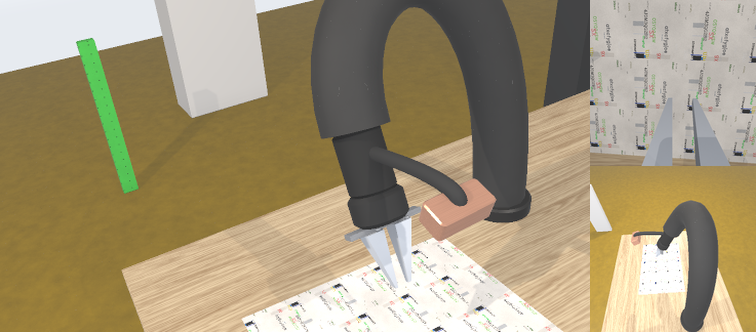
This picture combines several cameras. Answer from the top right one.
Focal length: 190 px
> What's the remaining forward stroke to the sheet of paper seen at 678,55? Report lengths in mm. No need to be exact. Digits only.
77
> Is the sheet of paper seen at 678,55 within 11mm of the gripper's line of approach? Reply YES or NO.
NO.
